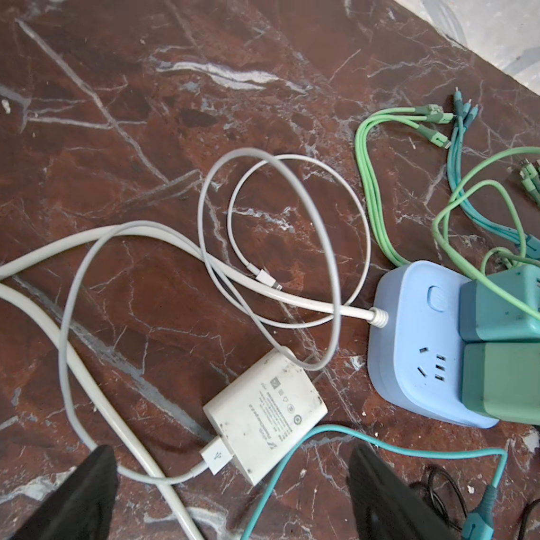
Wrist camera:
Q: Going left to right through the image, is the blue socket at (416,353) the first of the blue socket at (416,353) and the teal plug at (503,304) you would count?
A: yes
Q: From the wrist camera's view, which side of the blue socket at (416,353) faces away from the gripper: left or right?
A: right
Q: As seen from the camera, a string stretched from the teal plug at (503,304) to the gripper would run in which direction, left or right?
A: left
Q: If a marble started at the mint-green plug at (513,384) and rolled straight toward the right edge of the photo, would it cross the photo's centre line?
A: no
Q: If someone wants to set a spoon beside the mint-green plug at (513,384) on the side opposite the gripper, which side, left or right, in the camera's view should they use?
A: right
